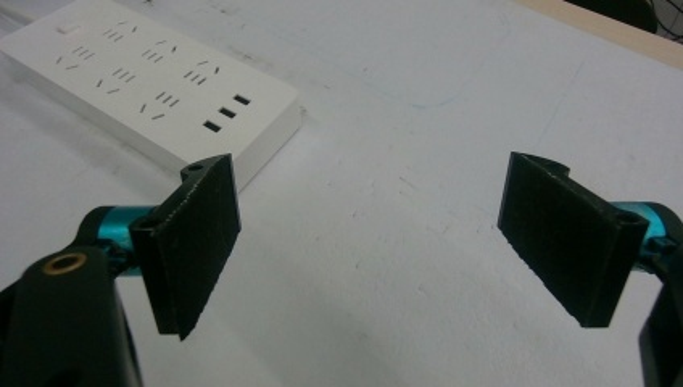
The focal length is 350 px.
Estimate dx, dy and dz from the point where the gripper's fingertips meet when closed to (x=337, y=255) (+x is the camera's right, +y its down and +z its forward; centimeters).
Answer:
(-1.1, 3.0, 9.4)

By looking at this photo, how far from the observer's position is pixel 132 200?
0.724ft

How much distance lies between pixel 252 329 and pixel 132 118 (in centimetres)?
15.0

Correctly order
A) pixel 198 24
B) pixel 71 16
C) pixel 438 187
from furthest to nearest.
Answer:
pixel 198 24, pixel 71 16, pixel 438 187

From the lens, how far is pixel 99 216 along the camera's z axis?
0.082m

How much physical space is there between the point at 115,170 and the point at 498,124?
0.276m

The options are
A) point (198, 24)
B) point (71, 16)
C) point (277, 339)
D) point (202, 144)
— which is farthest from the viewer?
point (198, 24)

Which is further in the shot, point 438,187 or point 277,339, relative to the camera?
point 438,187

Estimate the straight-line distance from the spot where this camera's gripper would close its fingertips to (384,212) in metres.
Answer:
0.112

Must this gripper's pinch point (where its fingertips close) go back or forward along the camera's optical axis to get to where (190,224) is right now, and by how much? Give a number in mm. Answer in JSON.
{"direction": "back", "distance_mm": 31}

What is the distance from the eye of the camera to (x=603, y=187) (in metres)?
0.239

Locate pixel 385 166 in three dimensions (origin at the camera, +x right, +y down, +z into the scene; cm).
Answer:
(3.1, -1.8, 24.2)

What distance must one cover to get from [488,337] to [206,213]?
163mm

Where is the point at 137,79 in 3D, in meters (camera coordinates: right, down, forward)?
(-0.139, -0.077, 0.237)

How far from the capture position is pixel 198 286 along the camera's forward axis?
84 mm

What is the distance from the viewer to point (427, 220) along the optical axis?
22.1cm

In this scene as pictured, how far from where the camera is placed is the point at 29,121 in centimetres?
25.2

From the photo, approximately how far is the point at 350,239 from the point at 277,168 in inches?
2.78

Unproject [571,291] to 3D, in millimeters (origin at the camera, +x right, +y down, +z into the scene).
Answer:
(55, 23, 83)

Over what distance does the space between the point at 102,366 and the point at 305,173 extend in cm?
19.6

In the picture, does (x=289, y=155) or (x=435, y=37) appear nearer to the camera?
(x=289, y=155)

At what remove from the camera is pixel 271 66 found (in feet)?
0.965

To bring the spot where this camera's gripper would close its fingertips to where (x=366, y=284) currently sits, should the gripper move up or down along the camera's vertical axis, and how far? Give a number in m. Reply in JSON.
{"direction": "down", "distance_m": 0.045}

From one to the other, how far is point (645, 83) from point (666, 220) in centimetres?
30.7

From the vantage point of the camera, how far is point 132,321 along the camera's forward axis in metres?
0.182

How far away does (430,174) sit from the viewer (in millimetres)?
239

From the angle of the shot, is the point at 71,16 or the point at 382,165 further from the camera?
the point at 71,16
